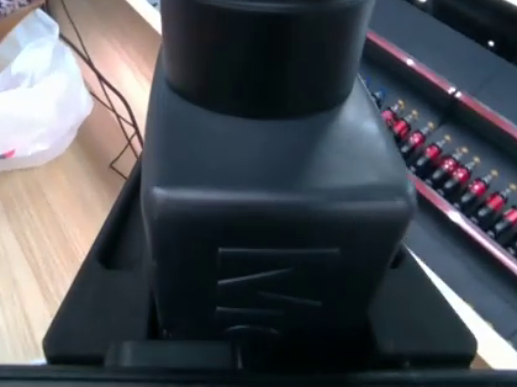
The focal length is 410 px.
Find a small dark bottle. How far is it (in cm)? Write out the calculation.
Position in the image: (486, 213)
Edge pixels: (478, 223), (505, 189)
Span in the image = √((505 − 478)² + (223 − 189)²) = 43 px
Actual span ≈ 19.6 cm
Distance from the camera = focal length × actual span / span in the image = 410 × 19.6 / 43 = 186.9 cm
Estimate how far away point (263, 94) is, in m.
0.061
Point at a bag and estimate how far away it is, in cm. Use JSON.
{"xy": [9, 132], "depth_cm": 27.2}
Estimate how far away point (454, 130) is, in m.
1.963
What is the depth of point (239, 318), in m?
0.069
